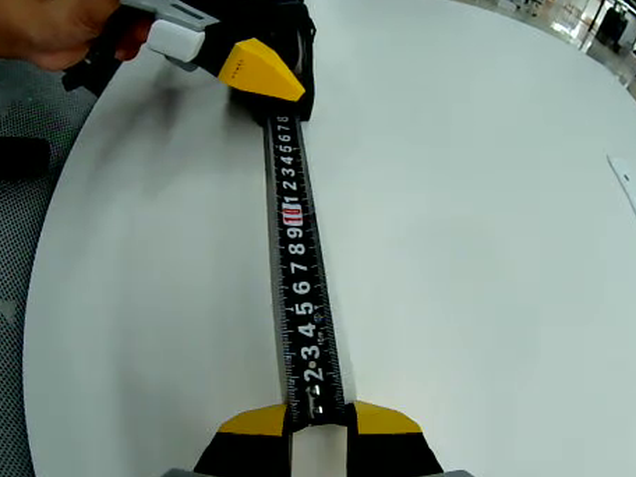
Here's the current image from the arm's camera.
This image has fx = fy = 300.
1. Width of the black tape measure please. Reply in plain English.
The black tape measure has a width of 2.2 cm.
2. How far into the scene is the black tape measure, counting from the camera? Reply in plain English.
The camera sees the black tape measure at a depth of 12.3 cm.
